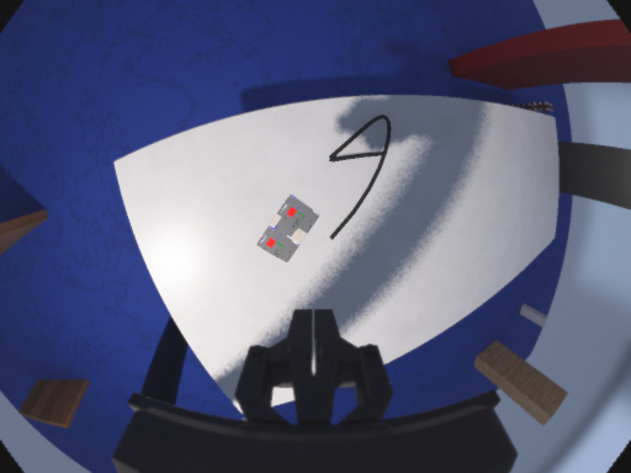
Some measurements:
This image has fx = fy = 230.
The Euclidean distance from the point at (x=345, y=323) to the card seen at (x=287, y=229) measures 207 millimetres.
Measured from the camera, the card seen at (x=287, y=229) is 328 millimetres away.
The point at (x=509, y=196) lies at a distance from the point at (x=261, y=282) of about 642 millimetres.
